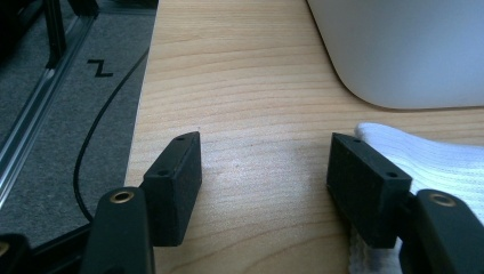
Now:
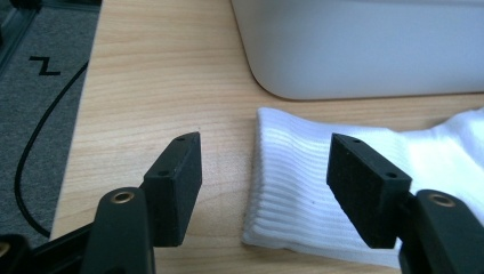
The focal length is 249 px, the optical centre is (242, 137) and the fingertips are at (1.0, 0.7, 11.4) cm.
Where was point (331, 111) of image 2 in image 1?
[446, 124]
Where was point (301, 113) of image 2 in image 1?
[406, 127]
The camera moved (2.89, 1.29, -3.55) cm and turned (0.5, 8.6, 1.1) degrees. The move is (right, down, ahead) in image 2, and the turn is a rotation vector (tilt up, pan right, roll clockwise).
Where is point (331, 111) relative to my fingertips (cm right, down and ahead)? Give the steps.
Same point in image 1: (446, 124)
Lens distortion: small
With the camera's turn undone = (446, 124) rotated by (-0.5, -8.6, -1.1) degrees = (390, 124)
Shift in x = 390 - 331 = 59 px
Pixels from centre = 390 - 242 = 148 px
Depth = (focal length * move right - pixels from centre * move ahead) / shift = (249 * 2.89 - 148 * (-3.55)) / 59 = (719.61 - (-525.4)) / 59 = 1245.01 / 59 = 21.1 cm
Right of the camera = (x - centre x) * depth / focal length = (331 - 242) * 21.1 / 249 = 7.5 cm
Down from the camera = (y - centre y) * depth / focal length = (111 - 137) * 21.1 / 249 = -2.2 cm
Offset = (right, down, depth) - fingertips = (7.5, -2.2, 21.1) - (1.0, 0.7, 11.4) = (6.5, -2.9, 9.7) cm
Between the fingers? no
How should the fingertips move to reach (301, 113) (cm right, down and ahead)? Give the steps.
Same point in image 1: (406, 127)
Lens distortion: small
With the camera's turn undone = (406, 127) rotated by (-0.5, -8.6, -1.1) degrees = (357, 127)
Shift in x = 357 - 301 = 56 px
Pixels from centre = 357 - 242 = 115 px
Depth = (focal length * move right - pixels from centre * move ahead) / shift = (249 * 2.89 - 115 * (-3.55)) / 56 = (719.61 - (-408.25)) / 56 = 1127.86 / 56 = 20.1 cm
Right of the camera = (x - centre x) * depth / focal length = (301 - 242) * 20.1 / 249 = 4.8 cm
Down from the camera = (y - centre y) * depth / focal length = (113 - 137) * 20.1 / 249 = -1.9 cm
Offset = (right, down, depth) - fingertips = (4.8, -1.9, 20.1) - (1.0, 0.7, 11.4) = (3.8, -2.6, 8.7) cm
Between the fingers? no
